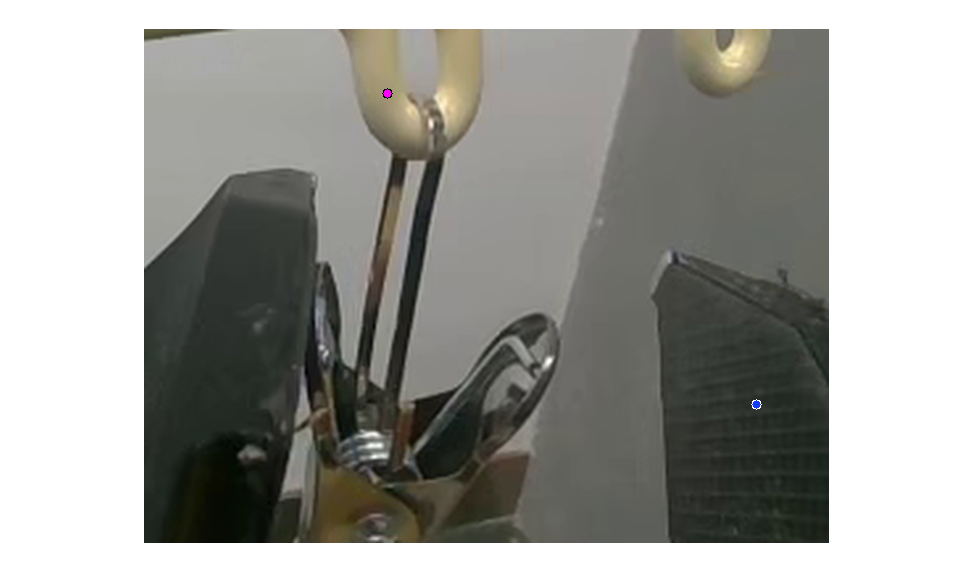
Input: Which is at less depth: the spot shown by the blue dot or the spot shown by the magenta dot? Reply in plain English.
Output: Should be the spot shown by the blue dot.
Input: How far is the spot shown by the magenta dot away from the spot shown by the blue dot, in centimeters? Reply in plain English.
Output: 5.6 cm
